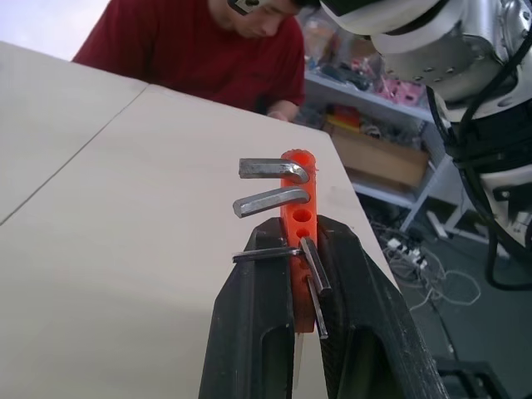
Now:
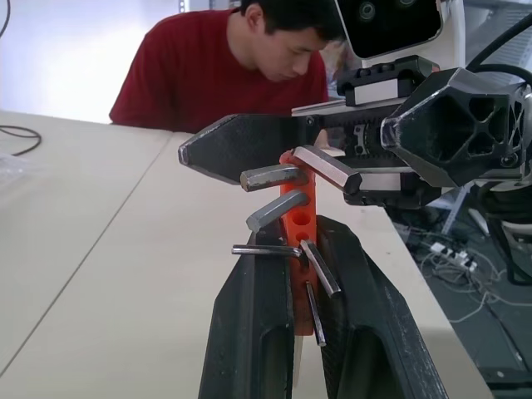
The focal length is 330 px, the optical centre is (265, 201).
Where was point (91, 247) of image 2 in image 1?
[44, 181]
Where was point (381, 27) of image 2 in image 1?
moved
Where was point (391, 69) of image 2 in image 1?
moved
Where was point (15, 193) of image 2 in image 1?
out of view
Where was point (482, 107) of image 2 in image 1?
moved
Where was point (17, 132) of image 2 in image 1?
out of view
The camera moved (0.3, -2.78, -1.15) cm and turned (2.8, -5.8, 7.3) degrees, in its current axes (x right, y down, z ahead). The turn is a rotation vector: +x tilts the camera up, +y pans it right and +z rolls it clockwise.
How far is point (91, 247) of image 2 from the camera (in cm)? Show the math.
In image 1: (44, 181)
Lens distortion: small
Without the rotation = (44, 181) rotated by (-2.8, 5.8, -7.3) degrees = (90, 222)
Parallax in y = 222 - 247 = -25 px
Pixels from centre = 222 - 201 = 21 px
Depth = (focal length × move down - pixels from centre × move ahead) / parallax = (330 × (-2.78) - 21 × (-1.15)) / (-25) = (-917.4 - (-24.15)) / (-25) = -893.25 / (-25) = 35.7 cm
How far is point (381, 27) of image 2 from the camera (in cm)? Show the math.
In image 1: it moved, so can't triangulate
Estimated depth ≈ 13.9 cm
